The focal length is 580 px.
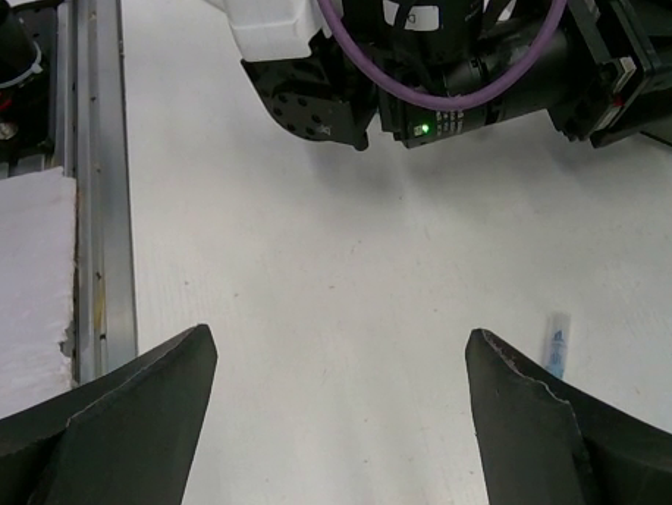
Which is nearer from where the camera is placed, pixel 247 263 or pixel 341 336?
pixel 341 336

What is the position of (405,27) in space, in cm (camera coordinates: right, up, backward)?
(3.5, 11.2, -29.0)

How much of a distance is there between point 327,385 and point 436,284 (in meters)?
0.101

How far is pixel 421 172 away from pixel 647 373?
0.212m

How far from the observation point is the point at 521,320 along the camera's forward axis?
1.206 ft

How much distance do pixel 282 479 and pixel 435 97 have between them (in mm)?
232

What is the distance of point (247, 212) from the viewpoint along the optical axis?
1.436 feet

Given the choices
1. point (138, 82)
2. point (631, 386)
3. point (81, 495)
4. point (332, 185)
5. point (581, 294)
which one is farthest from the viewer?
point (138, 82)

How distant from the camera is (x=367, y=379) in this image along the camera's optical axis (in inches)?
14.01

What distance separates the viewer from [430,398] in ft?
1.133

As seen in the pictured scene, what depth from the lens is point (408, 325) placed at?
37.4cm

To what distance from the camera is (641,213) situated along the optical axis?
403 millimetres

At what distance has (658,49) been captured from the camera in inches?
12.02

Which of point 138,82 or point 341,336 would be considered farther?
point 138,82

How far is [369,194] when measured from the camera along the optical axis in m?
0.436

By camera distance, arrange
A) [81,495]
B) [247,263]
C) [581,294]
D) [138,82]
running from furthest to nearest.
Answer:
[138,82], [247,263], [581,294], [81,495]

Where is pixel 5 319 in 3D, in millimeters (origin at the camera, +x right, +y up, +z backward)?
(-228, -46, -403)

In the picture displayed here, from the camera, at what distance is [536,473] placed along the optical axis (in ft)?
0.294

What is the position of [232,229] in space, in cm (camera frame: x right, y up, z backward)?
(-7.6, 1.6, -42.9)

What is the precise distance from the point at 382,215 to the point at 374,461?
0.178 meters

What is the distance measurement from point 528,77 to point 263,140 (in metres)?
0.227
